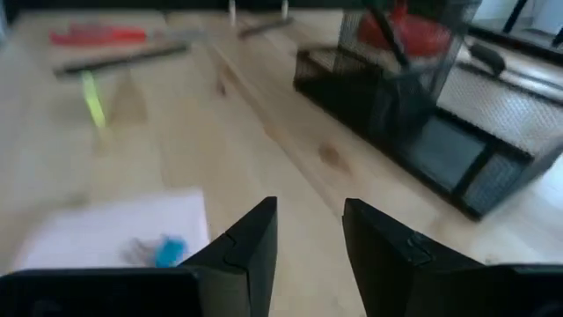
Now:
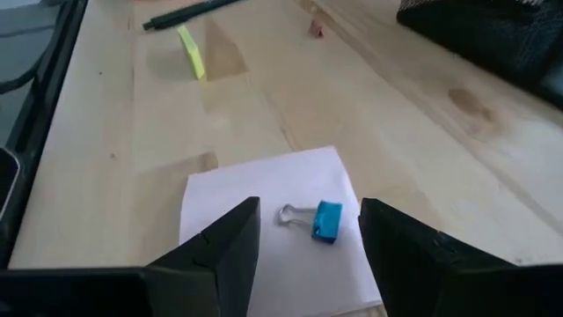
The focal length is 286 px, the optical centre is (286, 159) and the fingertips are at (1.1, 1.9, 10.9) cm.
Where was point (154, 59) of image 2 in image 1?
[56, 102]
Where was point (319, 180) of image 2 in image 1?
[180, 221]
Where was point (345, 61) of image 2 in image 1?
[241, 117]
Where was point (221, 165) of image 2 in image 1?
[91, 206]
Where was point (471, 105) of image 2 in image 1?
[335, 160]
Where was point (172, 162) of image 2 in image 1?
[40, 200]
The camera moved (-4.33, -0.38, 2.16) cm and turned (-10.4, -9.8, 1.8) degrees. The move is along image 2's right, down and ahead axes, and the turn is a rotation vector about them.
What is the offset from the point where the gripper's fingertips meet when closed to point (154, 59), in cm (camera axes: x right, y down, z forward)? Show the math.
Match in image 1: (56, 102)
Lens distortion: small
Corrected for the turn = (56, 102) rotated by (10.4, 9.8, -1.8) degrees = (117, 61)
Parallax in x = 117 - 154 = -37 px
Pixels from centre = 117 - 286 = -169 px
Depth = (focal length × move right - pixels from centre × move ahead) / parallax = (286 × (-4.33) - (-169) × 2.16) / (-37) = (-1238.38 - (-365.04)) / (-37) = -873.34 / (-37) = 23.6 cm
Right of the camera ≈ -11.1 cm
Down from the camera ≈ -8.3 cm
From the fingertips = (right, down, depth) - fingertips = (-11.1, -8.3, 23.6) - (1.1, 1.9, 10.9) = (-12.2, -10.2, 12.7) cm
Between the fingers? no
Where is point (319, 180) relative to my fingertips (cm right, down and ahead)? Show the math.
Match in image 1: (180, 221)
Lens distortion: small
Corrected for the turn = (180, 221) rotated by (10.4, 9.8, -1.8) degrees = (236, 169)
Parallax in x = 236 - 319 = -83 px
Pixels from centre = 236 - 286 = -50 px
Depth = (focal length × move right - pixels from centre × move ahead) / parallax = (286 × (-4.33) - (-50) × 2.16) / (-83) = (-1238.38 - (-108)) / (-83) = -1130.38 / (-83) = 13.6 cm
Right of the camera = (x - centre x) × depth / focal length = (319 - 286) × 13.6 / 286 = 1.6 cm
Down from the camera = (y - centre y) × depth / focal length = (180 - 159) × 13.6 / 286 = 1.0 cm
From the fingertips = (right, down, depth) - fingertips = (1.6, 1.0, 13.6) - (1.1, 1.9, 10.9) = (0.5, -0.9, 2.7) cm
Between the fingers? no
